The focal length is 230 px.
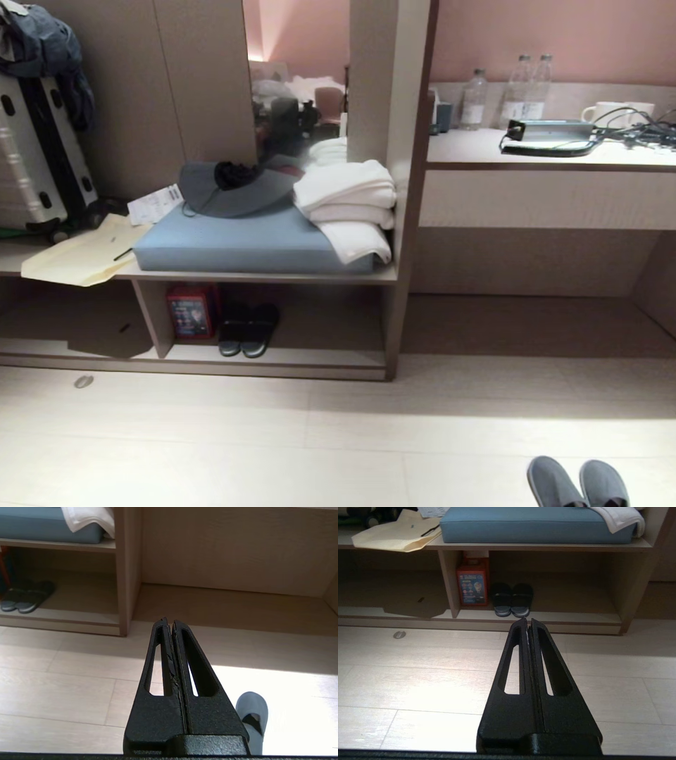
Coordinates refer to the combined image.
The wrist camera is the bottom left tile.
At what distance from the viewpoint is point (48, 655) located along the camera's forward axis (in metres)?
0.95

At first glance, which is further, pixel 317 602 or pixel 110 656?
pixel 317 602

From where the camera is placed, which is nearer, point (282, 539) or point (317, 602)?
point (282, 539)

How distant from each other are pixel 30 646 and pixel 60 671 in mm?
219

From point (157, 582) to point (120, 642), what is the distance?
0.58 metres

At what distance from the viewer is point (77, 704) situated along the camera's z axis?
0.80m

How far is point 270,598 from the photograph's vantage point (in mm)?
1449

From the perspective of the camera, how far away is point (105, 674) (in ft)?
3.00

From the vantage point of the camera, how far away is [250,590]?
1486 mm

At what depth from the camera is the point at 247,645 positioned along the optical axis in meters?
1.12

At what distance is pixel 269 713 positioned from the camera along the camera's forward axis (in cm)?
85.4

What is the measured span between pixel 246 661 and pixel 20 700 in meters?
0.93

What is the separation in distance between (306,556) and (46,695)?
150.0 centimetres

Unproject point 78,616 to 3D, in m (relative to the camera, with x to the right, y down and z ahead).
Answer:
(-0.434, -0.083, 1.064)

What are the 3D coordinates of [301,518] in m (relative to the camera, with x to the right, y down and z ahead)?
(0.684, -0.597, 1.216)

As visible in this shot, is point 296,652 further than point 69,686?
Yes

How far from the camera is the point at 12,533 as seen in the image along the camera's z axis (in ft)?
2.64

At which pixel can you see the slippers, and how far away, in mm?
[252, 711], 778 mm
